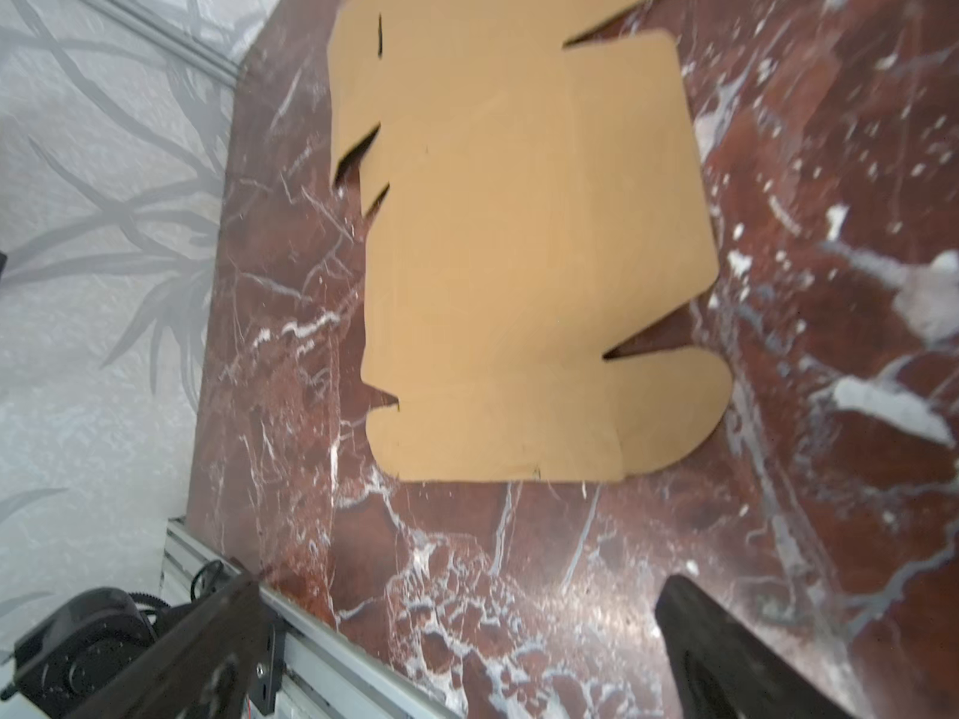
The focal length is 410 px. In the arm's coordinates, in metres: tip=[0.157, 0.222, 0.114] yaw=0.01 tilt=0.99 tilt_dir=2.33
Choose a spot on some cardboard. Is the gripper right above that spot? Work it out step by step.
Cardboard: at (539, 243)
Where the gripper would land: (633, 528)
Error right in the image ≈ -0.038 m
Error up in the image ≈ 0.130 m
Image right, in the arm's axes = (cos(yaw), sin(yaw)) = (cos(0.01), sin(0.01)) = (1.000, 0.010)
Image up, in the arm's axes = (-sin(yaw), cos(yaw)) = (-0.010, 1.000)
Move = error right * image right + error up * image up = -0.038 * (1.000, 0.010) + 0.130 * (-0.010, 1.000) = (-0.039, 0.130) m
Goal = tip + move = (0.157, 0.222) + (-0.039, 0.130) = (0.118, 0.352) m
Length of the move = sqrt((-0.039)^2 + 0.130^2) = 0.136 m
Lined up (within 0.02 m)? 0.136 >= 0.02, so no
